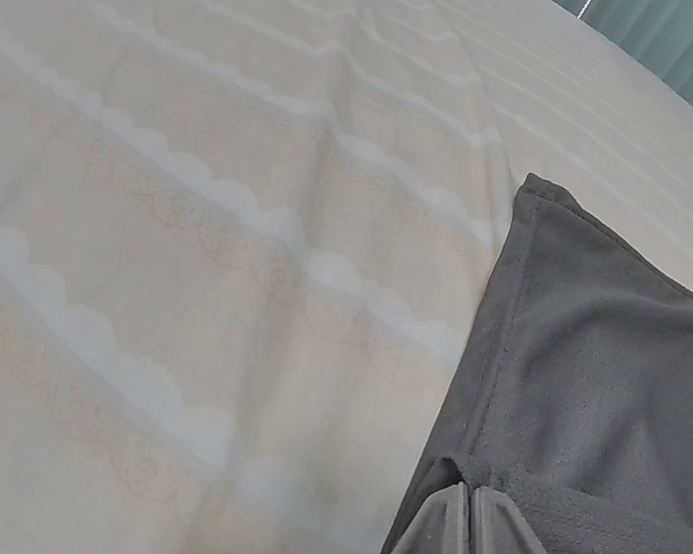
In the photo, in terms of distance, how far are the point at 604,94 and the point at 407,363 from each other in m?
0.516

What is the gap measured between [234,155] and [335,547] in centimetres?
16.7

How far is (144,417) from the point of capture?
11.3cm

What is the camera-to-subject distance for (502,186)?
0.211m

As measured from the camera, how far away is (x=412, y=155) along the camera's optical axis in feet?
0.701

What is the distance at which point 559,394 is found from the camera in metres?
0.134

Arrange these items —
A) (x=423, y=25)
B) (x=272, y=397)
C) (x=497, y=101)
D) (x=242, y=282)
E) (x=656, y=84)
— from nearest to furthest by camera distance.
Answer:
(x=272, y=397)
(x=242, y=282)
(x=497, y=101)
(x=423, y=25)
(x=656, y=84)

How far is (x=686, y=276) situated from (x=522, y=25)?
1.646 ft

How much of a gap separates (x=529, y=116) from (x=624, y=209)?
0.381ft

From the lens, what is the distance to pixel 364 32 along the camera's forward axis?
30.1cm

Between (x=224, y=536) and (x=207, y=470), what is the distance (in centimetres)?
2.0

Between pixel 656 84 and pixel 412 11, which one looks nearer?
pixel 412 11

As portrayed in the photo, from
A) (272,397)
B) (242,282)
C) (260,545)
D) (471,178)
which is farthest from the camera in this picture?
(471,178)

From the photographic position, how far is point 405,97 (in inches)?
9.85

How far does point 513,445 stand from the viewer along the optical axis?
118 mm

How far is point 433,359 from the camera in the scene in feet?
0.469

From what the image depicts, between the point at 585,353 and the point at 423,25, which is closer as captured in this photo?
the point at 585,353

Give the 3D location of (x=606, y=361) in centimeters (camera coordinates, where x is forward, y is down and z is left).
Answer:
(14.7, 4.0, -12.2)

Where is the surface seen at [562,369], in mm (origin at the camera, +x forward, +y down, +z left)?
(140, 40, -91)

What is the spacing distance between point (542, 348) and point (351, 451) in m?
0.090

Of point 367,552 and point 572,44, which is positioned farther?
point 572,44

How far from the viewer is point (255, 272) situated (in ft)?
0.486

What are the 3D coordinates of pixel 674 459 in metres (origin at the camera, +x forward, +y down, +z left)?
(0.118, 0.088, -0.148)
